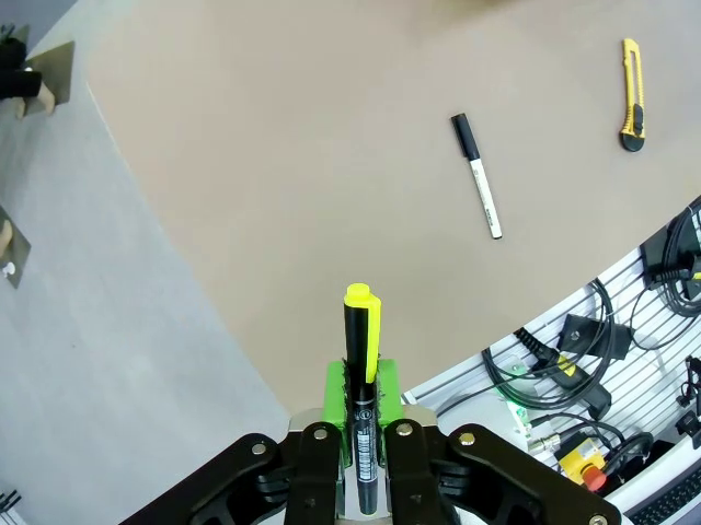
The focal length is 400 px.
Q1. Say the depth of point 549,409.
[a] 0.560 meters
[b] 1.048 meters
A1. a

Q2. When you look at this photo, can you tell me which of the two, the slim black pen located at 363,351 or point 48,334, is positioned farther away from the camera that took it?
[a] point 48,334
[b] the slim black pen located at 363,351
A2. a

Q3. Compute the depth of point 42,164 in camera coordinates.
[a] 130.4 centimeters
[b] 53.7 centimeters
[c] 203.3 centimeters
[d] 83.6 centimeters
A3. a

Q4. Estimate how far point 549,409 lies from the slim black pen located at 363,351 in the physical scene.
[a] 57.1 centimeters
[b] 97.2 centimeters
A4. a

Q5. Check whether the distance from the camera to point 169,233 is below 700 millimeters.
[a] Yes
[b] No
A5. a

